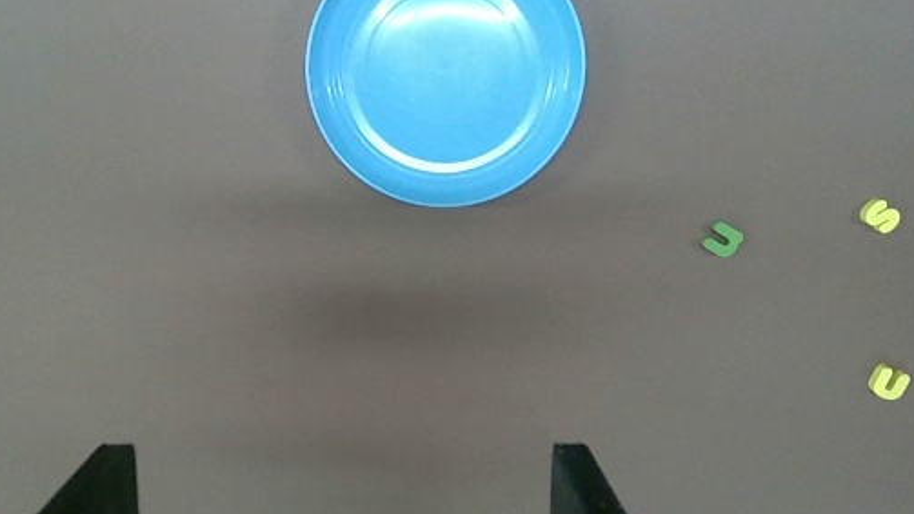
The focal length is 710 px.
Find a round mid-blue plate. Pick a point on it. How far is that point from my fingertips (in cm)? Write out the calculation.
Where the fingertips would meet: pixel (346, 459), depth ≈ 16.4 cm
Round mid-blue plate: pixel (447, 59), depth ≈ 51.3 cm
Ahead = object depth - fingertip depth = 51.3 - 16.4 = 34.9 cm
Right of the fingertips ≈ 5.2 cm
Down from the fingertips ≈ -16.0 cm
Straight-line distance = √(ahead² + right² + down²) = √(34.9² + 5.2² + (-16.0)²) = 38.7 cm
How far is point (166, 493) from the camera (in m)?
0.603
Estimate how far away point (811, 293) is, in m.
0.536
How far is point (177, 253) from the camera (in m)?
0.560
